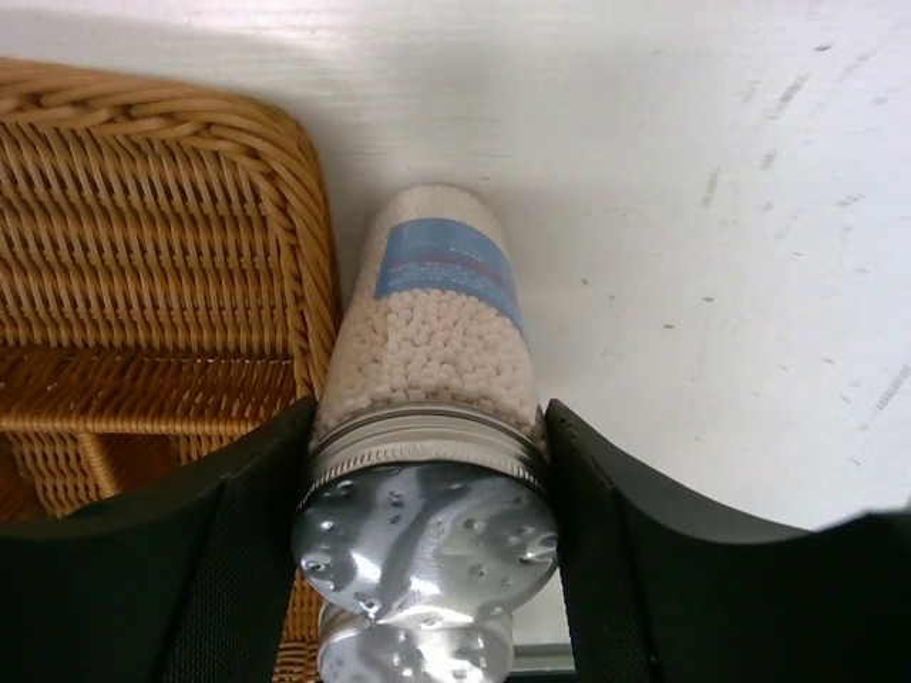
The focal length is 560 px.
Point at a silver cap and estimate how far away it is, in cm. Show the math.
Position in the image: (362, 650)
Opposite edges: (320, 644), (511, 644)
Apparent size = 511 - 320 = 191 px
True size ~ 5.3 cm
Depth = focal length * true size / apparent size = 560 * 5.3 / 191 = 15.5 cm
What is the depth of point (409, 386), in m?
0.122
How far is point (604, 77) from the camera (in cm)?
20.9
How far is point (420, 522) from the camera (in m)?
0.110
